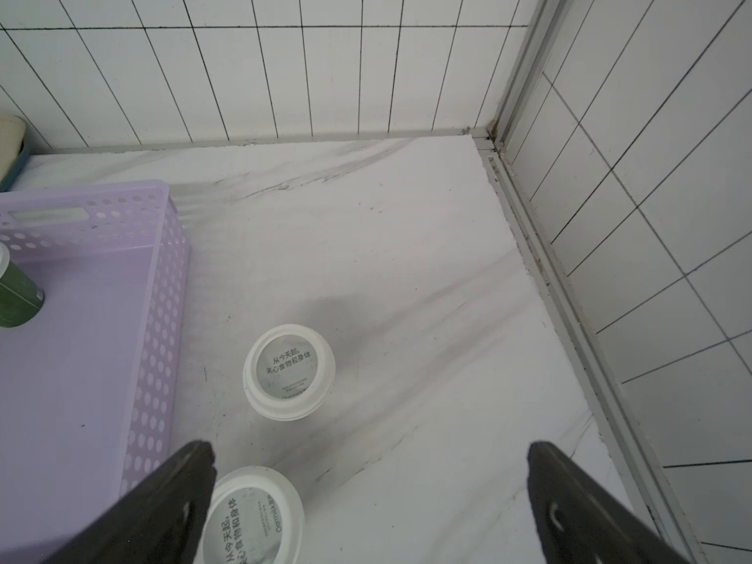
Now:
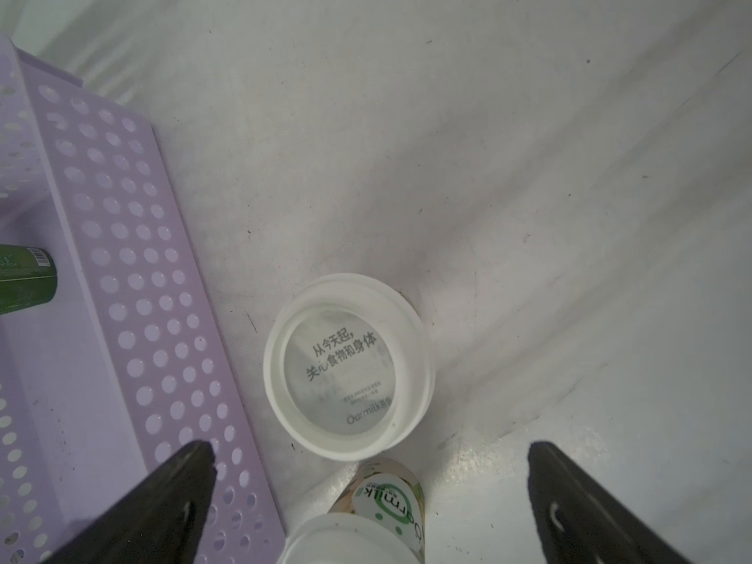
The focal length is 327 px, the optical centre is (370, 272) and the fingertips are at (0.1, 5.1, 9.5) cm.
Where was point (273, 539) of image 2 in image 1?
out of view
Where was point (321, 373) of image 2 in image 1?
[273, 373]
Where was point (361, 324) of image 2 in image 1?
[305, 346]
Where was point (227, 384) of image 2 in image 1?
[168, 409]
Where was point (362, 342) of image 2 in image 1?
[302, 356]
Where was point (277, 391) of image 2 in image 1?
[252, 374]
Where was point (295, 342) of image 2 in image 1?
[264, 353]
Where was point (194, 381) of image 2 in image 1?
[159, 393]
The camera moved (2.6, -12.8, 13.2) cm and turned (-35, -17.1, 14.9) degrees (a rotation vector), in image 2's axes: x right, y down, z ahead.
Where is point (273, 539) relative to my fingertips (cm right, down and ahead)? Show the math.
Match in image 1: out of view, so can't triangulate
Estimated depth ≈ 22.0 cm
Right of the camera ≈ -6.5 cm
Down from the camera ≈ 16.8 cm
From the fingertips = (right, down, depth) − fingertips = (-6.5, 16.8, 22.0) − (0.1, 5.1, 9.5) = (-6.6, 11.7, 12.5) cm
Between the fingers? no
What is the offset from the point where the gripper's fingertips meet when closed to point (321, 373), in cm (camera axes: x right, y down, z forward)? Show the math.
Match in image 1: (273, 373)
Lens distortion: small
Corrected for the turn = (273, 373) rotated by (35, 17.1, -14.9) degrees = (377, 176)
Shift in y = 176 − 373 = -197 px
Pixels from centre = 176 − 272 = -96 px
Depth = (focal length × move down − pixels from centre × move ahead) ÷ shift = (327 × (-12.8) − (-96) × 13.2) ÷ (-197) = (-4185.6 − (-1267.2)) ÷ (-197) = -2918.4 ÷ (-197) = 14.8 cm
Right of the camera ≈ -2.2 cm
Down from the camera ≈ 4.3 cm
From the fingertips = (right, down, depth) − fingertips = (-2.2, 4.3, 14.8) − (0.1, 5.1, 9.5) = (-2.3, -0.8, 5.3) cm
Between the fingers? no
